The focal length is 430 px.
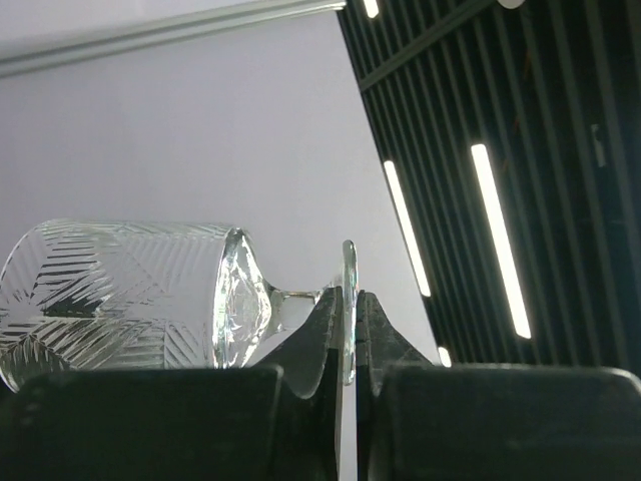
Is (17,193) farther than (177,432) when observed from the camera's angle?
Yes

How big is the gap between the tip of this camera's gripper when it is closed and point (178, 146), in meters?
0.71

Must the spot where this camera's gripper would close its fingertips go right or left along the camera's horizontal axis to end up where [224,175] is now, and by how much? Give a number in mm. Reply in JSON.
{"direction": "left", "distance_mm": 182}

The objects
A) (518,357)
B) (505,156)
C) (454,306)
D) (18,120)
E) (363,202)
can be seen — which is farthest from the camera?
(454,306)

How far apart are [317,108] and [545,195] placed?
153.7 cm

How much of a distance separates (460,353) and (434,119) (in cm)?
180.2

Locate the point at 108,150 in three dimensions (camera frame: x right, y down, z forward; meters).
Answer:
(-0.356, -0.151, 0.757)

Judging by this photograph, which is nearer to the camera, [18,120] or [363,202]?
[18,120]

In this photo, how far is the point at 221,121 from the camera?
80.1cm

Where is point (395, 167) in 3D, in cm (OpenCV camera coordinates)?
(56.0, -54.0, 319.2)

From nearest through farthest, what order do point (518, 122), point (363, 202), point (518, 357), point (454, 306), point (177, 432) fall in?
point (177, 432)
point (363, 202)
point (518, 122)
point (518, 357)
point (454, 306)

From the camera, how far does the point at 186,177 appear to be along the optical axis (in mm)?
794

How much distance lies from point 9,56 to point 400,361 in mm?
837

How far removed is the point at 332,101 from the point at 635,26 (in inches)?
45.78

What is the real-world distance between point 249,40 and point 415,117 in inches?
83.23

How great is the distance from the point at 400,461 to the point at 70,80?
860 millimetres

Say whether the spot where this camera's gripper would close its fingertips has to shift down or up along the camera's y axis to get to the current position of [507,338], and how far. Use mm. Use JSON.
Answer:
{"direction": "down", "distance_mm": 602}

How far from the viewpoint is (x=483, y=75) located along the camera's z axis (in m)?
2.09

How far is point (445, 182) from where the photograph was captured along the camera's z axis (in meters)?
2.68

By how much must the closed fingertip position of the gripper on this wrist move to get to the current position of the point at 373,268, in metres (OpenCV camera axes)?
(0.103, 0.039, 0.754)

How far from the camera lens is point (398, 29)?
8.386ft

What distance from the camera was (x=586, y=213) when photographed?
1.81 m

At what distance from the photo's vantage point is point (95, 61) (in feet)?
2.43

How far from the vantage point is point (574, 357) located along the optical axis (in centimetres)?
214.8

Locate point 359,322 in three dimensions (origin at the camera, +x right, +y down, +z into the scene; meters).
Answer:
(0.010, 0.020, 0.107)

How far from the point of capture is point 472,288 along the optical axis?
9.285ft

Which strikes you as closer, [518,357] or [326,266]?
[326,266]
